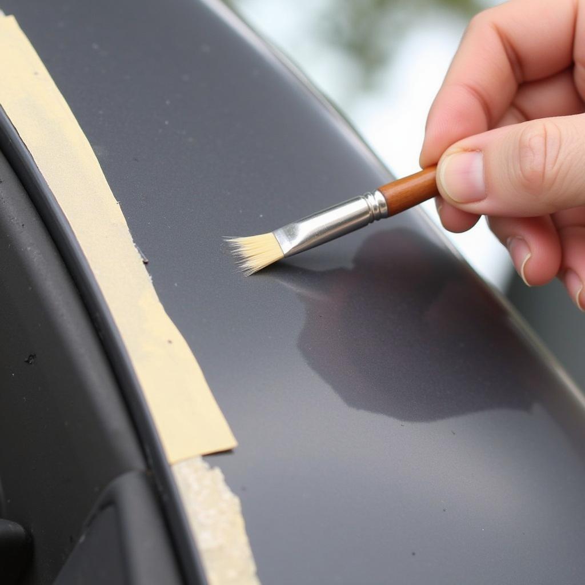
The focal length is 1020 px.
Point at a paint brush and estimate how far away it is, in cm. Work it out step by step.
Location: (333, 221)
Edges: (238, 260), (435, 181)
Apparent size = √((435 − 238)² + (260 − 181)²) = 212 px
True size ≈ 5.7 cm
Depth = focal length × true size / apparent size = 1020 × 5.7 / 212 = 27.4 cm
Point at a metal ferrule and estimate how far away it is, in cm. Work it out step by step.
Location: (331, 223)
Edges: (279, 243), (385, 201)
Apparent size = √((385 − 279)² + (243 − 201)²) = 114 px
True size ≈ 3.1 cm
Depth = focal length × true size / apparent size = 1020 × 3.1 / 114 = 27.7 cm
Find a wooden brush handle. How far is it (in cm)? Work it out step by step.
Location: (410, 190)
Edges: (386, 203), (436, 176)
Apparent size = √((436 − 386)² + (203 − 176)²) = 57 px
True size ≈ 1.6 cm
Depth = focal length × true size / apparent size = 1020 × 1.6 / 57 = 28.6 cm
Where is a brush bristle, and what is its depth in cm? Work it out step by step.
Location: (256, 251)
Edges: (233, 252), (282, 250)
Apparent size = √((282 − 233)² + (252 − 250)²) = 49 px
True size ≈ 1.2 cm
Depth = focal length × true size / apparent size = 1020 × 1.2 / 49 = 25.0 cm
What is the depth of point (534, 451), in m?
0.262
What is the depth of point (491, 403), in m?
0.266
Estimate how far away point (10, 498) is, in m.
0.240
